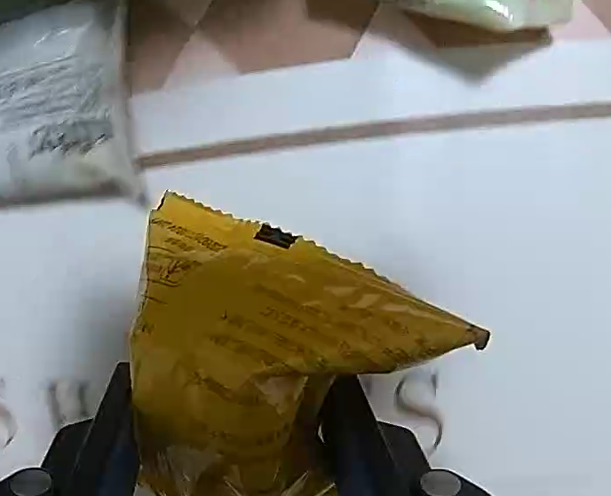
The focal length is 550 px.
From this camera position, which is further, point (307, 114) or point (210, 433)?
point (307, 114)

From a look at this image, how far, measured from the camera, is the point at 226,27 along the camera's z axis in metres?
0.160

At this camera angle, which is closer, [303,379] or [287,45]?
[303,379]

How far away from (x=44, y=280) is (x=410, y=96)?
0.138m

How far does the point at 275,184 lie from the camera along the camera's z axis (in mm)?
164

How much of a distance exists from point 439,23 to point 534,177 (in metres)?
0.054

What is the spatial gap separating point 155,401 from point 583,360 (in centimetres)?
13.2

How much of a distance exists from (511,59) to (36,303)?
0.180 metres

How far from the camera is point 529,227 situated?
15.6 cm

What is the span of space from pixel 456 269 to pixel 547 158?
0.145 ft

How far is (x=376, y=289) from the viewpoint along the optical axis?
96mm

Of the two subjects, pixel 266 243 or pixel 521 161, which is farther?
pixel 521 161

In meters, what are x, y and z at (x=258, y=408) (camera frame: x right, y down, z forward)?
(-0.008, 0.029, 0.097)

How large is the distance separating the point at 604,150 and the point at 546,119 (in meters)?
0.022

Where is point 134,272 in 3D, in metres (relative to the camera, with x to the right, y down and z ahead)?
(-0.056, 0.008, 0.173)

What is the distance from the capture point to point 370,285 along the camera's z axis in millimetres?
97

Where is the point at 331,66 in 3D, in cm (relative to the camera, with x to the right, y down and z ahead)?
(0.9, -5.4, 15.8)

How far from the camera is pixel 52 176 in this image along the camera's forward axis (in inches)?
6.36

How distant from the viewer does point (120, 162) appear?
16.1cm

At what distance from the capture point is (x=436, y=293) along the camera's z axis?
0.531 feet

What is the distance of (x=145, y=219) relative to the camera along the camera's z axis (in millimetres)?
171
